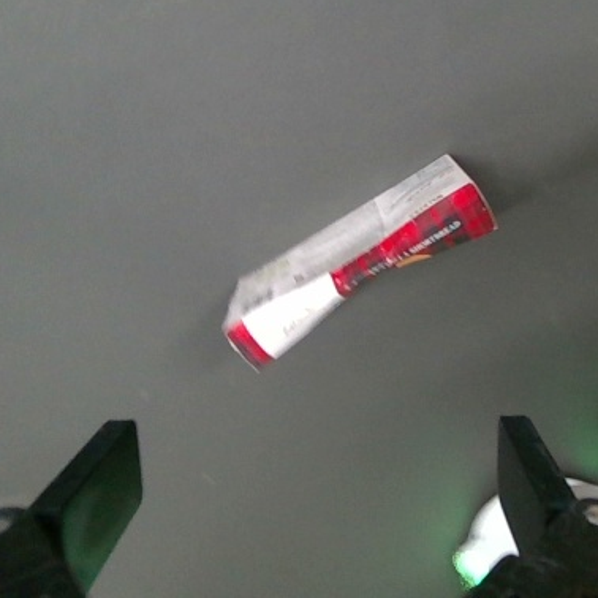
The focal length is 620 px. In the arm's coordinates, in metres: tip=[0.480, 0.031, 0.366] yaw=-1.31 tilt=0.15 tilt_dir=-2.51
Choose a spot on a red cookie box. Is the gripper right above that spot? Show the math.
Red cookie box: pixel (363, 257)
Going straight down, the gripper lands at: (317, 158)
Gap right in the image: about 0.030 m
Gap up in the image: about -0.050 m
Image right, in the arm's axes = (cos(yaw), sin(yaw)) = (cos(-1.31), sin(-1.31)) = (0.258, -0.966)
Image up, in the arm's axes = (-sin(yaw), cos(yaw)) = (0.966, 0.258)
Move = gap right * image right + gap up * image up = 0.030 * (0.258, -0.966) + (-0.050) * (0.966, 0.258) = (-0.041, -0.042) m
New position = tip + move = (0.480, 0.031) + (-0.041, -0.042) = (0.439, -0.011) m
Distance to move = sqrt((-0.041)^2 + (-0.042)^2) = 0.059 m
Lined up (within 0.02 m)? 0.059 >= 0.02, so no
